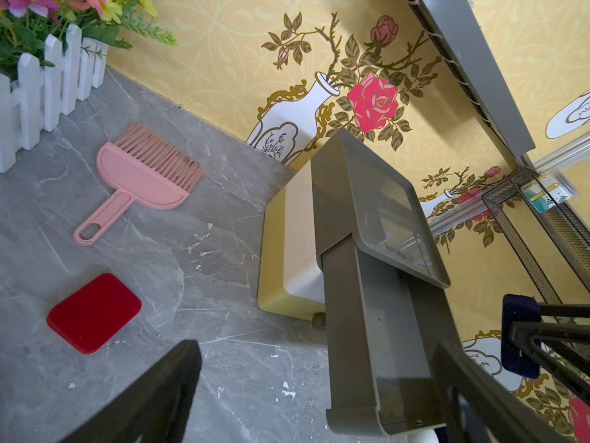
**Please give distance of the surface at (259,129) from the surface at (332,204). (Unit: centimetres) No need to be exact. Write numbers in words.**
thirty-four centimetres

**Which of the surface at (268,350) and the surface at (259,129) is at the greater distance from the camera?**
the surface at (259,129)

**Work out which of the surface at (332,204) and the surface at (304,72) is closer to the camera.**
the surface at (332,204)

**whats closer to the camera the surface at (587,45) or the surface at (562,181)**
the surface at (587,45)

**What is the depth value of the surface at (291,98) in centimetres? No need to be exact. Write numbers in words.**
fifty-one centimetres

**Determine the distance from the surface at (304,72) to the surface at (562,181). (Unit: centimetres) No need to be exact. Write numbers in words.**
sixty-eight centimetres

